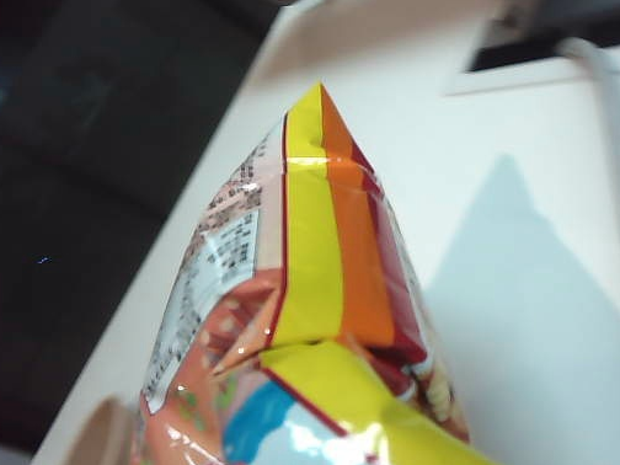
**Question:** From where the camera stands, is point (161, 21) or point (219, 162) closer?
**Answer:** point (219, 162)

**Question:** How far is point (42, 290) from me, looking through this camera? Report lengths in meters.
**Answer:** 2.55 meters

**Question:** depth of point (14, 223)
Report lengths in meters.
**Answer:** 2.47 meters

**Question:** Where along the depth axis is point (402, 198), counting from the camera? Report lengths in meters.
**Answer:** 0.32 meters

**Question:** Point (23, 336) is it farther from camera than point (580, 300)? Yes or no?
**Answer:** yes

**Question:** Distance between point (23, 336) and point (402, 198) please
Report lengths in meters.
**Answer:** 2.59 meters

